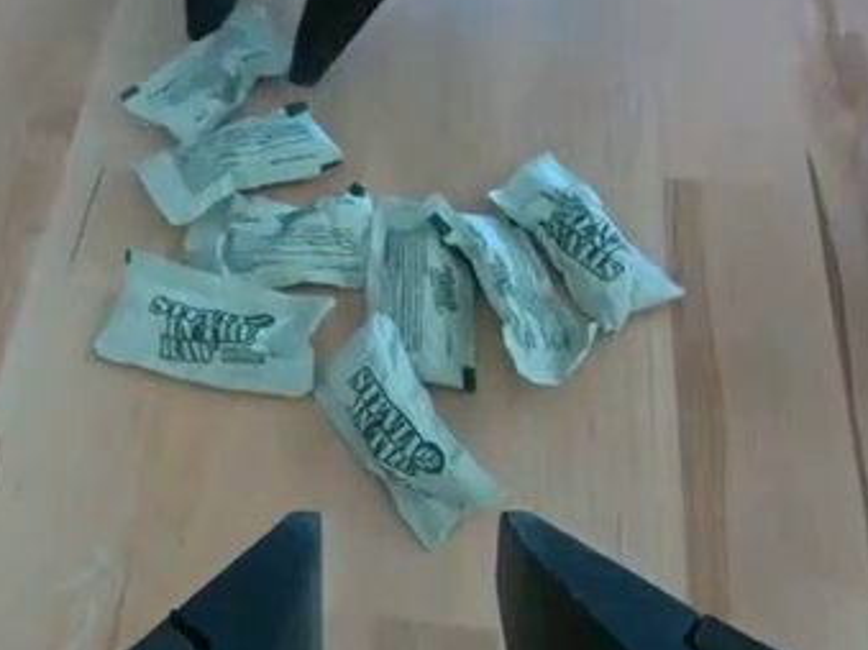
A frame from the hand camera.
Width across the green-and-white Stevia packet at 203,328, please. Give it in centimetres. Number only.
2.9
Check the length of the green-and-white Stevia packet at 203,328. Give it in centimetres. Number only.
5.5
If I'm looking through this camera, how far away is the green-and-white Stevia packet at 203,328 in centimetres? Number only.
21.4
